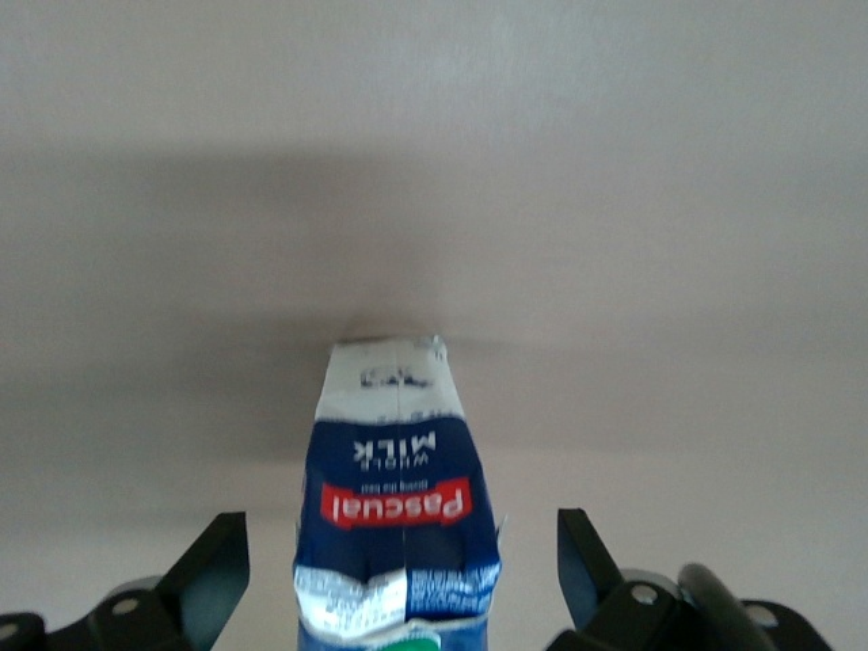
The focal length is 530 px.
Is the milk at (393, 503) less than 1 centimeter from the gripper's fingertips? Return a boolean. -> False
